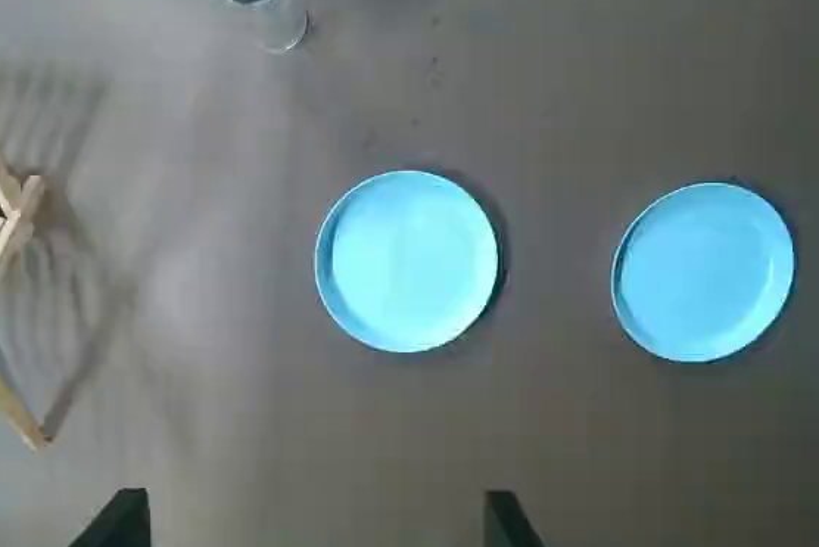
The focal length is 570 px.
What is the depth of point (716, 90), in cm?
55.9
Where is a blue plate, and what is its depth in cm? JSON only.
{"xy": [407, 248], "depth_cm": 59.1}
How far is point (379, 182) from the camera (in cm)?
57.3
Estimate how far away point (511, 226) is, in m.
0.587
